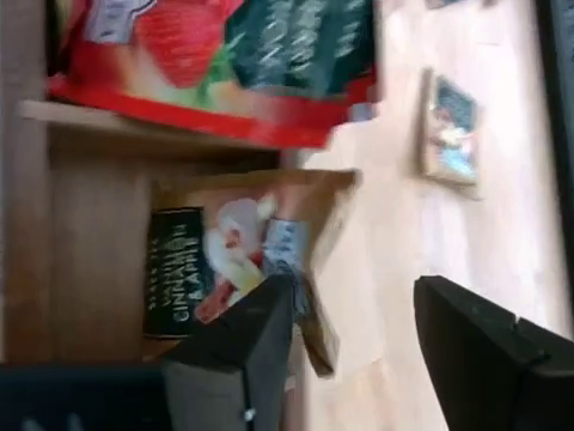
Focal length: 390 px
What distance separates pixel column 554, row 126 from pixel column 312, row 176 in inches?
13.0 inches
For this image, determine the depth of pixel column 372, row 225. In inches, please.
8.5 inches
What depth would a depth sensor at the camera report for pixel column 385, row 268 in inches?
8.7 inches
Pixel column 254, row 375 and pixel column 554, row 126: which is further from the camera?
Pixel column 554, row 126
